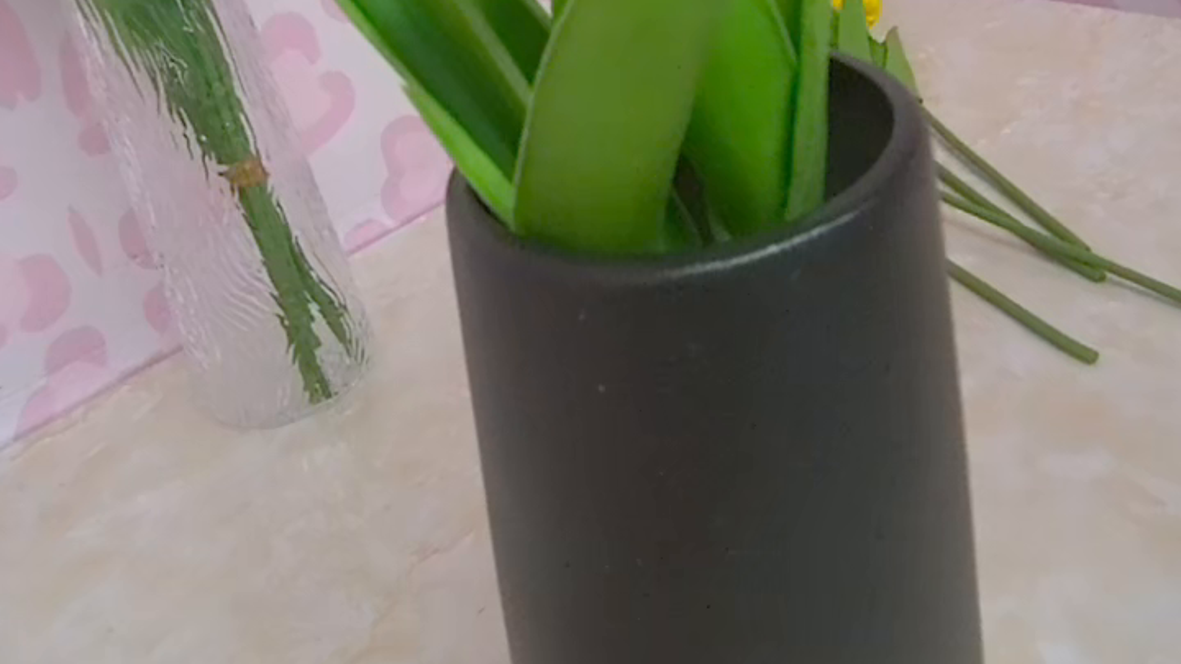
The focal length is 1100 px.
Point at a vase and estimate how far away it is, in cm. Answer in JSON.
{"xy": [197, 130], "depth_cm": 44.9}
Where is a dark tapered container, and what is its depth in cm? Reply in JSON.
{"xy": [722, 451], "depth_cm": 14.0}
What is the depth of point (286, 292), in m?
0.482
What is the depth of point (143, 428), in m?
0.515
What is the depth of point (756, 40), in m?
0.146
